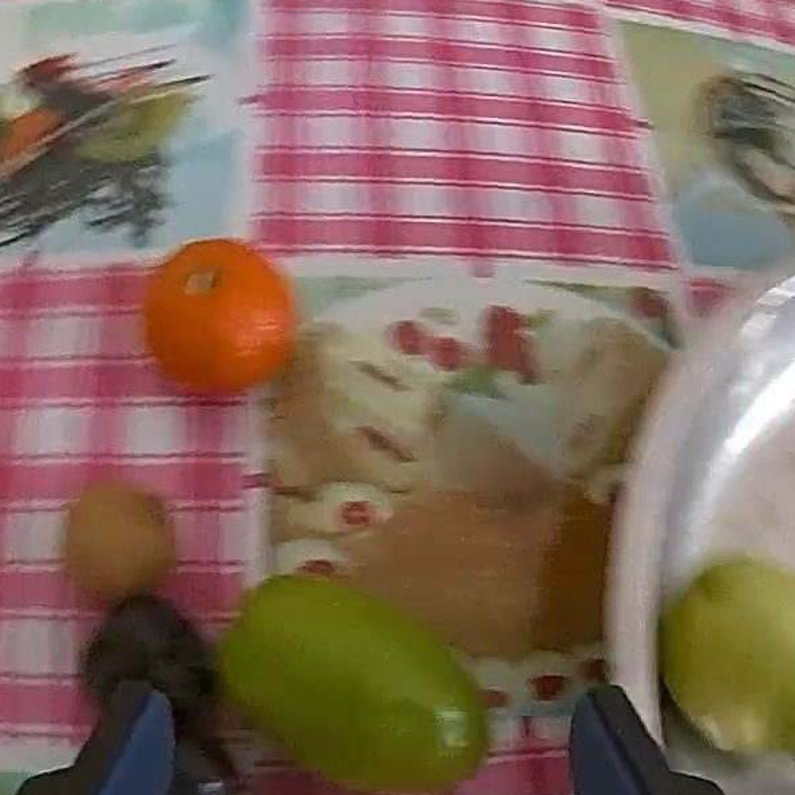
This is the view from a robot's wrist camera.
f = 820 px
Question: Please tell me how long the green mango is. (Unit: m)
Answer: 0.057

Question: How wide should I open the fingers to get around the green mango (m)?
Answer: 0.036

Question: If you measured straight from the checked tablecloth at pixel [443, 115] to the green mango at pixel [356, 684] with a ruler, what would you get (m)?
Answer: 0.181

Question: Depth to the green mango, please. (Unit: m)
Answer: 0.150

